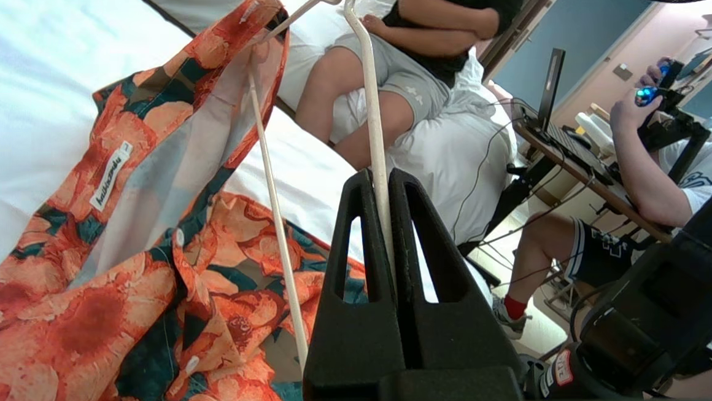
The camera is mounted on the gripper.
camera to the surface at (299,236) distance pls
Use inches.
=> Estimated at 18 in.
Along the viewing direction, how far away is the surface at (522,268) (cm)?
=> The camera is 159 cm from the surface at (522,268).
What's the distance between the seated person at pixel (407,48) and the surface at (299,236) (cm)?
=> roughly 105 cm
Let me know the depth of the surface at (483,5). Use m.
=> The depth is 1.23 m.
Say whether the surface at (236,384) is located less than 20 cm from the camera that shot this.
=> No
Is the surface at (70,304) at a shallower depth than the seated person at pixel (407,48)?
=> Yes
